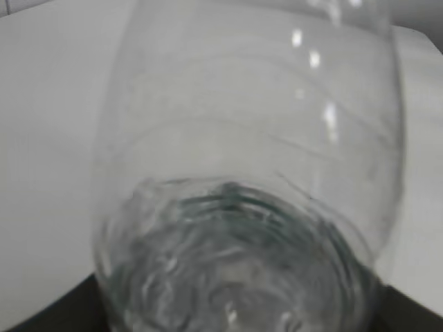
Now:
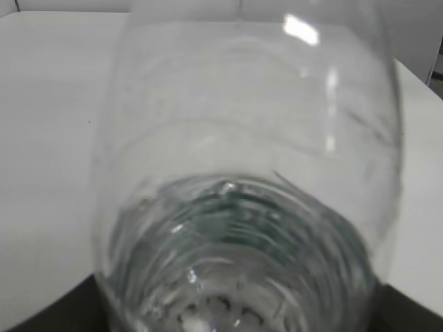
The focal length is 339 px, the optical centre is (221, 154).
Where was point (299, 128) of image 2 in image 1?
[365, 93]
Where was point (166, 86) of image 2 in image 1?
[266, 46]
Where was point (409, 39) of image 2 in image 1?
out of view
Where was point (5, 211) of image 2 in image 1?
[167, 91]
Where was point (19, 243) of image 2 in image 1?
[178, 108]
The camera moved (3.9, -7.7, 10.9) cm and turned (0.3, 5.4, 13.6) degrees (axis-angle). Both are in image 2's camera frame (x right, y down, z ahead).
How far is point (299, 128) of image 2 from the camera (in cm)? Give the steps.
Same point in image 1: (365, 93)
Lens distortion: small
With the camera's turn undone = (365, 93) rotated by (-0.3, -5.4, -13.6) degrees = (311, 69)
Shift in y = 69 - 128 = -59 px
Pixels from centre = 69 - 154 = -85 px
Depth = (focal length · move down - pixels from centre · move ahead) / shift = (339 · (-7.7) - (-85) · 10.9) / (-59) = (-2610.3 - (-926.5)) / (-59) = -1683.8 / (-59) = 28.5 cm
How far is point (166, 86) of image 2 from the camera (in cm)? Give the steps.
Same point in image 1: (266, 46)
Lens distortion: small
With the camera's turn undone = (266, 46) rotated by (-0.3, -5.4, -13.6) degrees = (208, 45)
Shift in x = 208 - 166 = 42 px
Pixels from centre = 208 - 221 = -13 px
Depth = (focal length · move right - pixels from centre · move ahead) / shift = (339 · 3.9 - (-13) · 10.9) / 42 = (1322.1 - (-141.7)) / 42 = 1463.8 / 42 = 34.9 cm
